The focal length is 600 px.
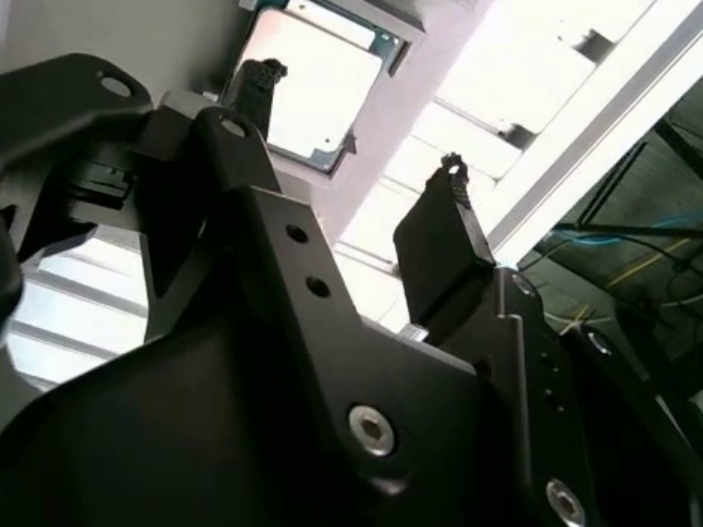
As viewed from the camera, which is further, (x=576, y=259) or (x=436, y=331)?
(x=576, y=259)

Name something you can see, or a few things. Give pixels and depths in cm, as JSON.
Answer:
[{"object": "cpu", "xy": [317, 89], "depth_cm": 19.5}]

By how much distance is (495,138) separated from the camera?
0.780 feet

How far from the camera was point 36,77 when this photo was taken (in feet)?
0.314

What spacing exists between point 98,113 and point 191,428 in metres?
0.060

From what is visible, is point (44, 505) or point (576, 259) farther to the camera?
point (576, 259)

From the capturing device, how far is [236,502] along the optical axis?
0.201 ft

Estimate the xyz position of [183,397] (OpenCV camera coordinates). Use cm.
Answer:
(-2.0, 1.6, 6.8)

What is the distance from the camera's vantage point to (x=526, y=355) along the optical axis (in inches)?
4.10

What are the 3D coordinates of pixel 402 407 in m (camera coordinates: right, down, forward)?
(0.006, 0.019, 0.077)

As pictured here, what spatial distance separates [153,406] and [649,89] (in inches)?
8.84

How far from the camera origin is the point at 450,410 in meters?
0.091

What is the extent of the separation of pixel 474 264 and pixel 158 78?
131 mm

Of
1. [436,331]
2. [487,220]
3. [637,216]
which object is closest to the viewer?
[436,331]

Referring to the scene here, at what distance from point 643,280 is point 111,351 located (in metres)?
1.373

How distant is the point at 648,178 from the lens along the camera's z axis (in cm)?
125.2

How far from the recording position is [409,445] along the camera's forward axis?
72 mm

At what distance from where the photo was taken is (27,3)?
0.184 metres
